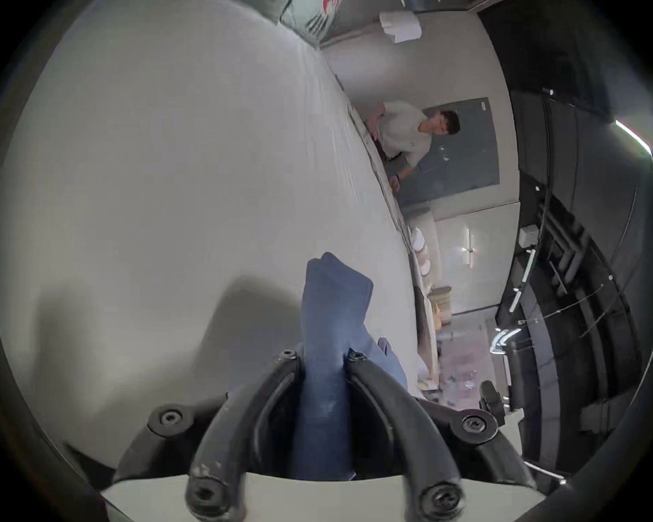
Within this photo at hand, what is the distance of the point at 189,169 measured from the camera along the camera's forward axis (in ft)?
0.386

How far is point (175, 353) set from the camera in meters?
0.089

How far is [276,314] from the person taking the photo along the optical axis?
17.5 cm

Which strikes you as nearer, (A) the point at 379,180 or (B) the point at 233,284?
(B) the point at 233,284

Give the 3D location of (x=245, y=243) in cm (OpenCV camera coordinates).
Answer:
(-7.0, -1.5, 16.1)

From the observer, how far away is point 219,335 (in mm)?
121

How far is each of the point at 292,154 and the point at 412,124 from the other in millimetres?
1454

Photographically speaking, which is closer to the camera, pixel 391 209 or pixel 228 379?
pixel 228 379

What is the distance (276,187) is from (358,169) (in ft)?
1.557

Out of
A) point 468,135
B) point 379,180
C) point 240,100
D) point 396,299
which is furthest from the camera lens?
point 468,135

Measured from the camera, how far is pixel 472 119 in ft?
5.756

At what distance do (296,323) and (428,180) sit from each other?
3241 mm

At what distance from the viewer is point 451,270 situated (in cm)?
384.8

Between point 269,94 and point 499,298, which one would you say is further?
point 499,298

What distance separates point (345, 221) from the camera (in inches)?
15.14

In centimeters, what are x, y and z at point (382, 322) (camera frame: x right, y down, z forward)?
(14.5, 15.8, 47.9)

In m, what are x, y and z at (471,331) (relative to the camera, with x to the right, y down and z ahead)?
(4.993, 2.443, 5.309)

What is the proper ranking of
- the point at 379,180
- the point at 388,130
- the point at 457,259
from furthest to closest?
the point at 457,259
the point at 388,130
the point at 379,180

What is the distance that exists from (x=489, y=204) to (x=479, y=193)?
33.5cm

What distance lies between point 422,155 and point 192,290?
1.781 metres

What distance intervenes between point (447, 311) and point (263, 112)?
6045mm

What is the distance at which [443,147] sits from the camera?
221.7cm

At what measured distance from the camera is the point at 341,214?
1.223 feet
